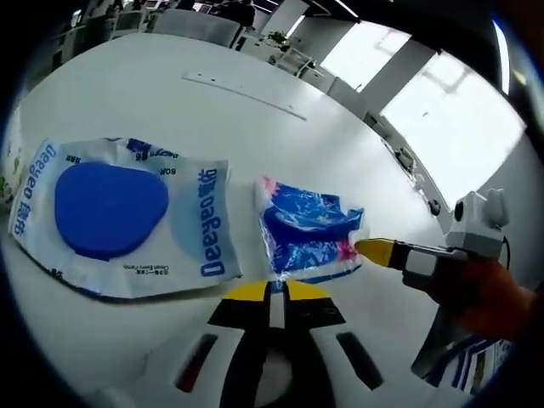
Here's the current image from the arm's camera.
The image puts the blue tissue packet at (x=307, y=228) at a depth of 0.150 m.
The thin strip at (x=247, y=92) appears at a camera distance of 0.320 m.
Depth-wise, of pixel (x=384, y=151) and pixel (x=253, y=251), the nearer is pixel (x=253, y=251).
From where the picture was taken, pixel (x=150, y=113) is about 0.157 m away.
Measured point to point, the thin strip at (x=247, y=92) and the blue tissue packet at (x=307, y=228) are 0.316 m apart.
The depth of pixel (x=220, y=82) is 0.293 m.
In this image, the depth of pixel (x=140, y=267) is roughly 0.082 m.
